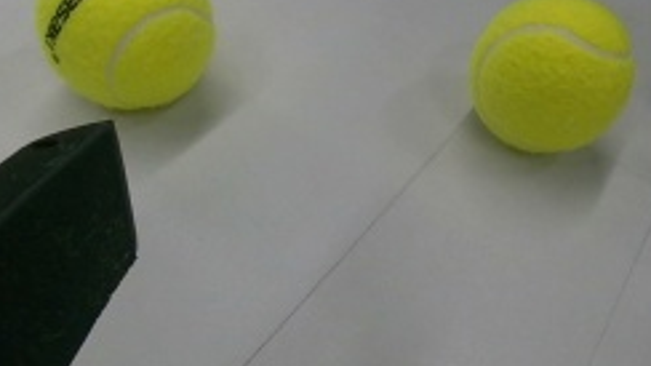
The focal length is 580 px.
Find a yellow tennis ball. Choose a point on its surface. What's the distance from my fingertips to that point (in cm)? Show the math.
Where the fingertips would meet: pixel (396, 170), depth: about 10.8 cm
Yellow tennis ball: pixel (124, 14), depth: about 20.2 cm
Forward = object depth - fingertip depth = 20.2 - 10.8 = 9.4 cm
Right of the fingertips: about -9.1 cm
Down from the fingertips: about -5.9 cm
Straight-line distance = sqrt(forward^2 + right^2 + down^2) = sqrt(9.4^2 + (-9.1)^2 + (-5.9)^2) = 14.4 cm
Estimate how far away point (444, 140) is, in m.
0.261
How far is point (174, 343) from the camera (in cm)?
18.5
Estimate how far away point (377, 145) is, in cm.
25.4
